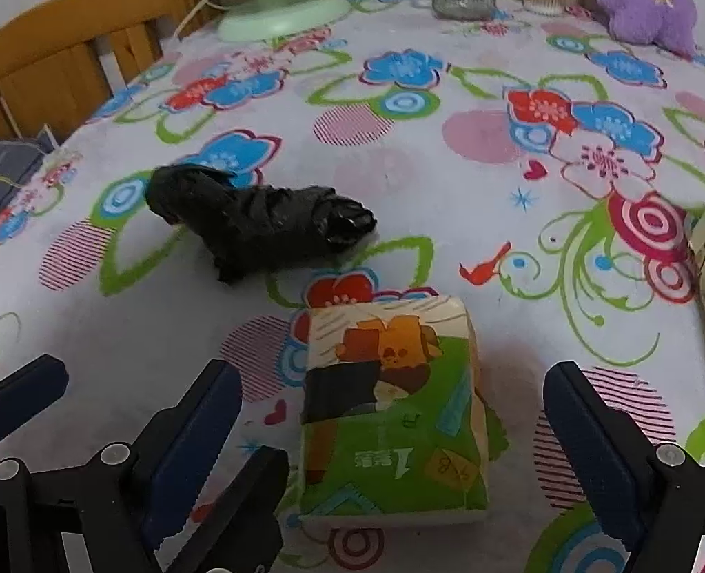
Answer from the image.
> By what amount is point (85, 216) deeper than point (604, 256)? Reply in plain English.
Point (85, 216) is farther by 2.8 inches.
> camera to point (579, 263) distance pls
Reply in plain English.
Point (579, 263) sits about 6.8 inches away.
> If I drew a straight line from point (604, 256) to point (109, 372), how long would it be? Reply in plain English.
That's roughly 9.2 inches.
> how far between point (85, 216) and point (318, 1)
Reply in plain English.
About 14.8 inches apart.
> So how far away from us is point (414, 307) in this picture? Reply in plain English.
About 5.4 inches.
